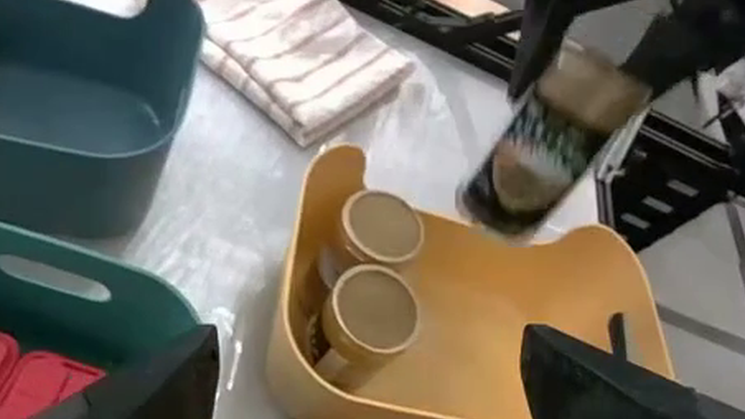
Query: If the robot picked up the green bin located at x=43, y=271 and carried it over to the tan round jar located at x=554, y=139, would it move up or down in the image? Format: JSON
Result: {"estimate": "up"}
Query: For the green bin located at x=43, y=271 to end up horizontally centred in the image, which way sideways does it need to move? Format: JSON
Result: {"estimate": "right"}
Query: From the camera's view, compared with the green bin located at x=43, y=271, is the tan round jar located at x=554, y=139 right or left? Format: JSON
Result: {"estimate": "right"}
